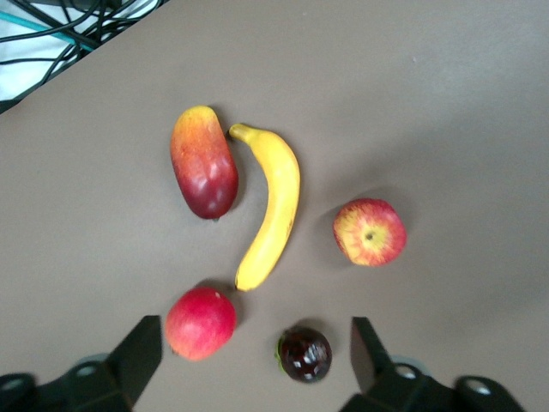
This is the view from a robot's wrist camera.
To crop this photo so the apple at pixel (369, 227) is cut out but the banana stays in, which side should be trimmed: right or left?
right

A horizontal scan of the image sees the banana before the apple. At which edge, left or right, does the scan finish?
right

